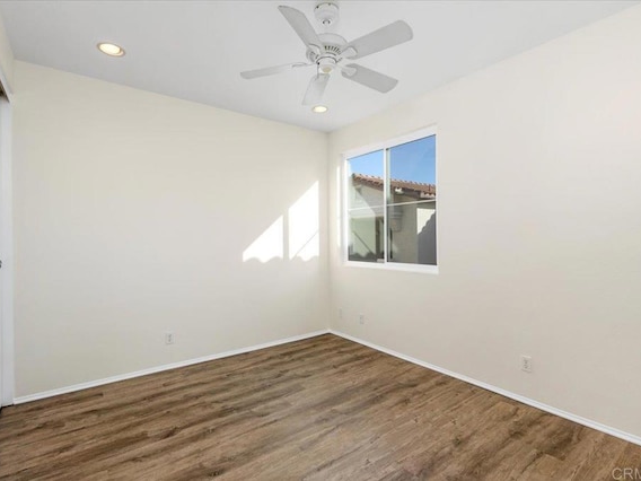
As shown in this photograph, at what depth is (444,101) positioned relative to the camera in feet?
10.2

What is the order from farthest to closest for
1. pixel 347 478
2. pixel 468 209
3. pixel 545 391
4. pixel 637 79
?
1. pixel 468 209
2. pixel 545 391
3. pixel 637 79
4. pixel 347 478

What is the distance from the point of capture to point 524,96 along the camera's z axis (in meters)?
2.59

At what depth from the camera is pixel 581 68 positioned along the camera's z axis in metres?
2.31

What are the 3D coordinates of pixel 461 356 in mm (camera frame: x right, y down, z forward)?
(1247, 1031, 3013)

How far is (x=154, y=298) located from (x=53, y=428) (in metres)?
1.20

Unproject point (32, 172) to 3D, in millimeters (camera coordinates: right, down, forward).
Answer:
(-2275, -538, 2512)

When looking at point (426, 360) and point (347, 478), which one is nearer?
point (347, 478)

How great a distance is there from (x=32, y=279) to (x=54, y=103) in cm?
143

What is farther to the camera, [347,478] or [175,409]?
[175,409]

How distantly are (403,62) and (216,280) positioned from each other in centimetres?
268

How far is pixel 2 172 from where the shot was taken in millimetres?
2388

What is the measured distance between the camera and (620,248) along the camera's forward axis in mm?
2178

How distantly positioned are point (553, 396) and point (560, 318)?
0.56 meters

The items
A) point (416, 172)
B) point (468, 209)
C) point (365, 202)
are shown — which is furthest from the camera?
point (365, 202)

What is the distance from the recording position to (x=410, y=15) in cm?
211

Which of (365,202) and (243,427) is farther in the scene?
(365,202)

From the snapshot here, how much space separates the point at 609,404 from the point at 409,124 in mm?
2715

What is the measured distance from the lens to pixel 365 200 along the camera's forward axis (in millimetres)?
4174

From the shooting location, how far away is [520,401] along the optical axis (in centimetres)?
259

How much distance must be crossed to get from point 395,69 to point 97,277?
309 centimetres

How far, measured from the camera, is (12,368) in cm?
243

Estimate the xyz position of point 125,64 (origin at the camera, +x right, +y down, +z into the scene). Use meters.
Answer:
(-1.56, -1.40, 2.58)
